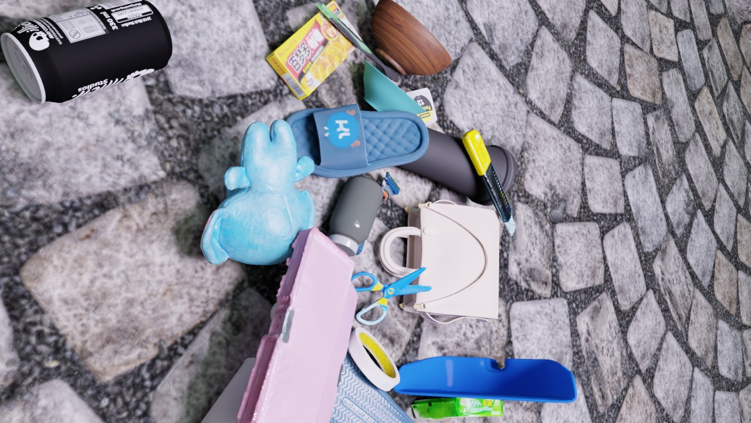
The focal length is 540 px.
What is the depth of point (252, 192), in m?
0.596
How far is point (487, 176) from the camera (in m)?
0.847
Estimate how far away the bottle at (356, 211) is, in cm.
76.8
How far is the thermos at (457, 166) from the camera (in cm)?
88.9
